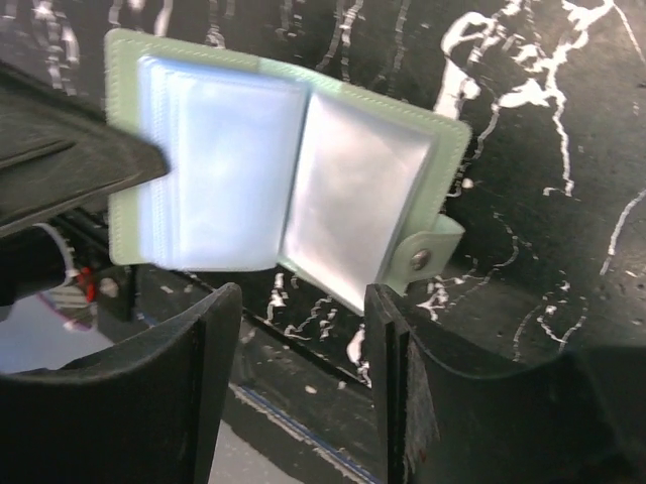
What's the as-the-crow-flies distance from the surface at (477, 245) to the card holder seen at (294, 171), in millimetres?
98 millimetres

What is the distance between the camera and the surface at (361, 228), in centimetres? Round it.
18 centimetres

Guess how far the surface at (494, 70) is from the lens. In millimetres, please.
173 millimetres

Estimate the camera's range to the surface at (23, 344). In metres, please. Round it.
0.53 metres

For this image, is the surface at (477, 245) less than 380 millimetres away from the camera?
yes

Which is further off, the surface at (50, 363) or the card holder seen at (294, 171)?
the surface at (50, 363)

